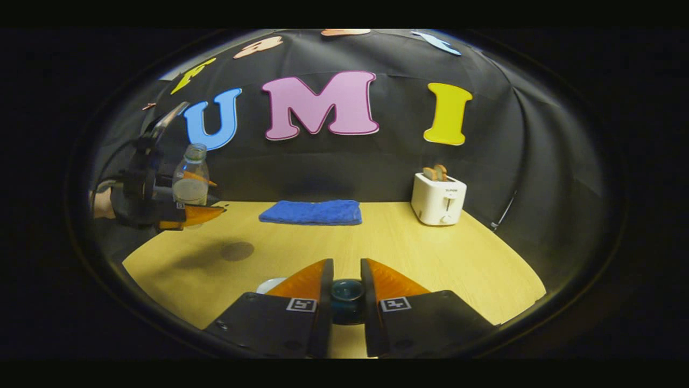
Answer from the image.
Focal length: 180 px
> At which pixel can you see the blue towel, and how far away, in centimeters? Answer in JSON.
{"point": [312, 212], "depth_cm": 58.1}
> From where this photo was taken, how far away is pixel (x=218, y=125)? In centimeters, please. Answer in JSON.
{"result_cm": 49.0}
